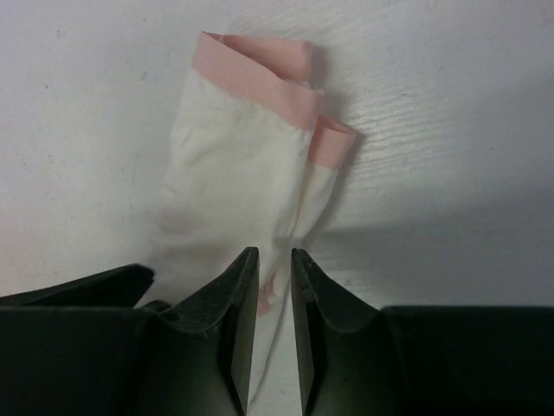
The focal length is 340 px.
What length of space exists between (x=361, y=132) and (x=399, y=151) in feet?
0.06

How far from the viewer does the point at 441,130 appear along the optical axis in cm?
13.3

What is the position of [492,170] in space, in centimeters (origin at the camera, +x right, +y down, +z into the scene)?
(8.2, -1.4, 12.8)

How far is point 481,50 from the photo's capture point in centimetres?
12.3

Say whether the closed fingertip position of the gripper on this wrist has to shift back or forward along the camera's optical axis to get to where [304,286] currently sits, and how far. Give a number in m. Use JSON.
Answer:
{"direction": "back", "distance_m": 0.052}

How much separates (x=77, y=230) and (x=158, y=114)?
12.4 cm

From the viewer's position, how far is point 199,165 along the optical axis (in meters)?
0.17

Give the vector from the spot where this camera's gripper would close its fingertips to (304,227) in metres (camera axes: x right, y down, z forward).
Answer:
(0.016, -0.009, 0.008)

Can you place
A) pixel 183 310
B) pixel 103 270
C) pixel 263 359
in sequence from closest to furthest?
pixel 183 310
pixel 263 359
pixel 103 270

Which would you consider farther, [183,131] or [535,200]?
[183,131]

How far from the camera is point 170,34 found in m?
0.19

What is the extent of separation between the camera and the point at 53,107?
24.5 cm

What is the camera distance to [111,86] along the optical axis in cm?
21.4

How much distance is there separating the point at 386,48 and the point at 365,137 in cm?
3.6

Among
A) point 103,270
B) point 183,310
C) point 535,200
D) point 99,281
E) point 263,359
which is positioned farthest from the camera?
point 103,270

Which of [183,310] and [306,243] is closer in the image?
[183,310]

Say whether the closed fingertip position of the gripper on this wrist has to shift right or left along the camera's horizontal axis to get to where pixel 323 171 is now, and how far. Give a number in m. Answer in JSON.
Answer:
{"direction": "right", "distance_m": 0.023}

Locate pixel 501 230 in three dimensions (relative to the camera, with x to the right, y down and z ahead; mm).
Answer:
(87, 9, 130)

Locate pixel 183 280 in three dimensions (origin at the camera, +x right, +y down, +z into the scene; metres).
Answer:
(-0.052, 0.041, 0.191)

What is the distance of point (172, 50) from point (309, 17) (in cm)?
8.1

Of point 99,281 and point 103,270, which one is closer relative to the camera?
point 99,281

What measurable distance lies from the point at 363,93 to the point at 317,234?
6.8cm

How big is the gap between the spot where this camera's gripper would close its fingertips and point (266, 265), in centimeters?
1.8

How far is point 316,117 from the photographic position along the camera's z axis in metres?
0.14

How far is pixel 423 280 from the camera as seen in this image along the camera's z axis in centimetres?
14.6

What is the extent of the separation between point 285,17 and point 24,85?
8.70 inches

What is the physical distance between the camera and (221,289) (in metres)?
0.10
